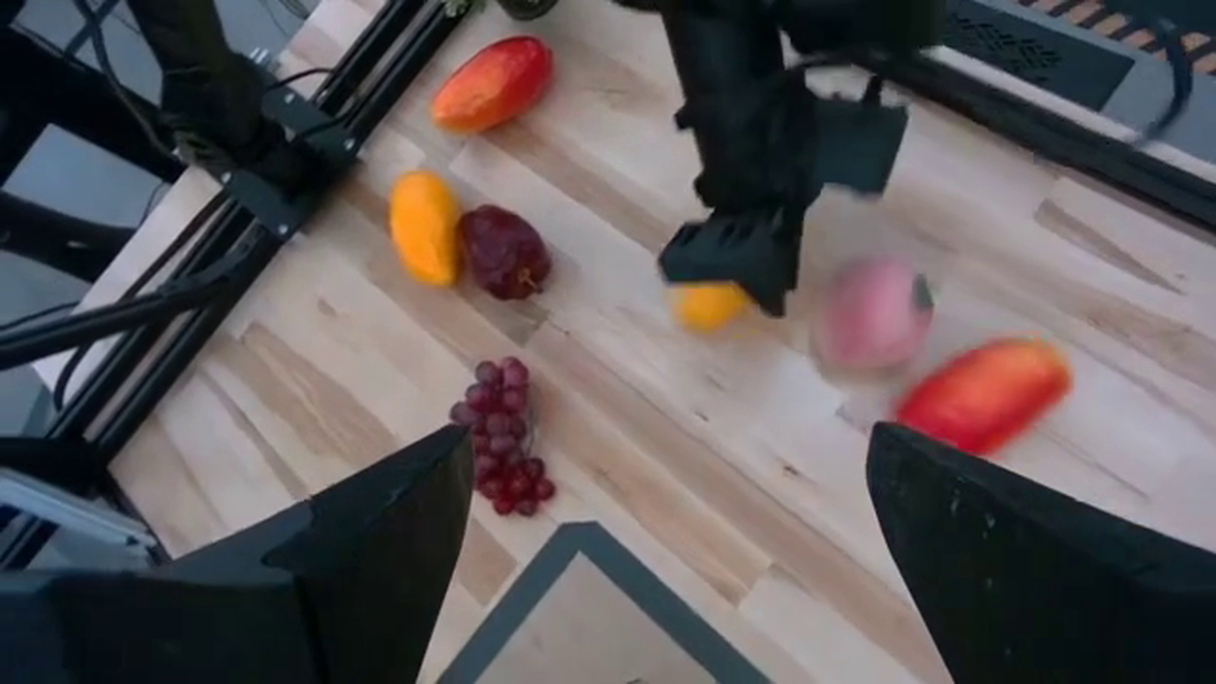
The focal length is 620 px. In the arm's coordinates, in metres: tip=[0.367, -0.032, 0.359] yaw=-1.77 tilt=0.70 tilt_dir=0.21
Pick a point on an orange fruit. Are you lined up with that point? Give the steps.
Orange fruit: pixel (707, 303)
Spot straight below the gripper: (786, 501)
Offset right in the picture ≈ -0.045 m
Offset up in the picture ≈ 0.142 m
Picture right, in the arm's axes = (cos(yaw), sin(yaw)) = (cos(-1.77), sin(-1.77)) = (-0.198, -0.980)
Picture up, in the arm's axes = (-sin(yaw), cos(yaw)) = (0.980, -0.198)
Move = offset right × picture right + offset up × picture up = -0.045 × (-0.198, -0.980) + 0.142 × (0.980, -0.198) = (0.148, 0.016) m
New position = tip + move = (0.367, -0.032) + (0.148, 0.016) = (0.515, -0.016) m
Length of the move = √(0.148² + 0.016²) = 0.149 m
Lined up (within 0.02 m)? 0.149 ≥ 0.02, so no
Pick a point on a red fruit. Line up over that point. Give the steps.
Red fruit: pixel (983, 396)
Spot straight below the gripper: (786, 501)
Offset right in the picture ≈ 0.123 m
Offset up in the picture ≈ 0.059 m
Picture right, in the arm's axes = (cos(yaw), sin(yaw)) = (cos(-1.77), sin(-1.77)) = (-0.198, -0.980)
Picture up, in the arm's axes = (-sin(yaw), cos(yaw)) = (0.980, -0.198)
Move = offset right × picture right + offset up × picture up = 0.123 × (-0.198, -0.980) + 0.059 × (0.980, -0.198) = (0.033, -0.132) m
New position = tip + move = (0.367, -0.032) + (0.033, -0.132) = (0.400, -0.164) m
Length of the move = √(0.033² + (-0.132)²) = 0.136 m
Already lined up (within 0.02 m)? 0.136 ≥ 0.02, so no
